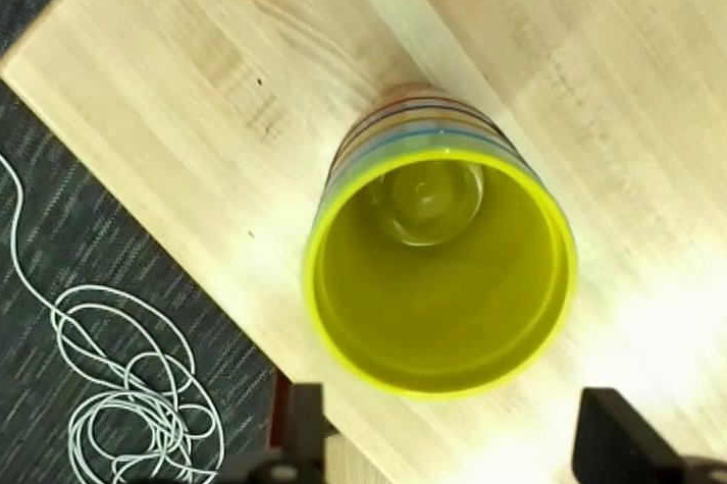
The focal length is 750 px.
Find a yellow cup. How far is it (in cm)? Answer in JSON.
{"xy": [439, 270], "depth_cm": 34.8}
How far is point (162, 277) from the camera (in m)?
1.598
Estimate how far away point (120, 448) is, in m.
1.798
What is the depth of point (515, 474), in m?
0.578
